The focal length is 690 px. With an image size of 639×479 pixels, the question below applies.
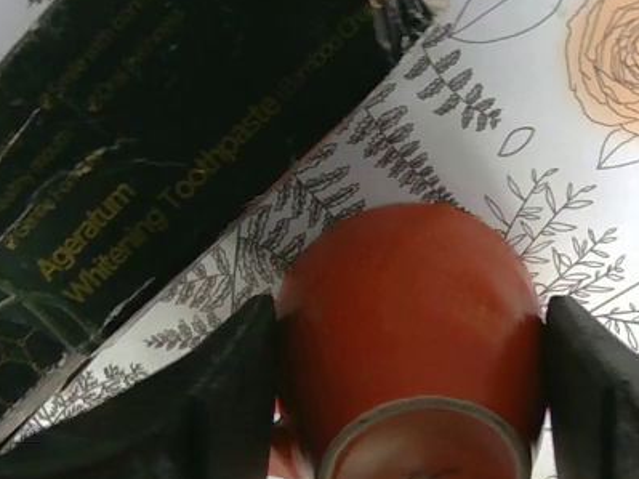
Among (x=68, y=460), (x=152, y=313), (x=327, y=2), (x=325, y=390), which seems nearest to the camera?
(x=68, y=460)

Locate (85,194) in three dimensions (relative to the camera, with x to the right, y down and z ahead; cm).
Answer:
(-3.5, -0.7, 11.2)

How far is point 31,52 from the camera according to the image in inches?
4.15

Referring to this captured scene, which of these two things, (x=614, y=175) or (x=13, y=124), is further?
(x=614, y=175)

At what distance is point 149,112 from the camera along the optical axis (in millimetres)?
107

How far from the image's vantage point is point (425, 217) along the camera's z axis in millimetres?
140

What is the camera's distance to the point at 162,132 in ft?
0.353

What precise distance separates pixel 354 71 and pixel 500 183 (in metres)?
0.068

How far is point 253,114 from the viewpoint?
10.5 cm

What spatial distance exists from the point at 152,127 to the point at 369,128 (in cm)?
5.9

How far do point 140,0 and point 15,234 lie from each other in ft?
0.139

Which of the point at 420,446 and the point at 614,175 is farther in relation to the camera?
the point at 614,175

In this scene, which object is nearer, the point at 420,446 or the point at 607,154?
the point at 420,446

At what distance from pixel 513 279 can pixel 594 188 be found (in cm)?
4.1

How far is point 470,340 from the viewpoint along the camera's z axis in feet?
0.388

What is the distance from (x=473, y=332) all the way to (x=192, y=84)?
6.1cm

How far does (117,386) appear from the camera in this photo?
18.5 cm

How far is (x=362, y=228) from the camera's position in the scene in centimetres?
14.1

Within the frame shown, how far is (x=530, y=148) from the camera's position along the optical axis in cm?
15.3

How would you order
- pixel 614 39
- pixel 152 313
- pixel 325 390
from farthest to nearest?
pixel 152 313 → pixel 614 39 → pixel 325 390

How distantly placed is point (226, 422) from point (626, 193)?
0.109 meters

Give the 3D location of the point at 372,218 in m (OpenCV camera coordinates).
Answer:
(0.011, -0.004, 0.144)

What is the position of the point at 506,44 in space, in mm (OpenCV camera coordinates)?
(41, -42, 145)
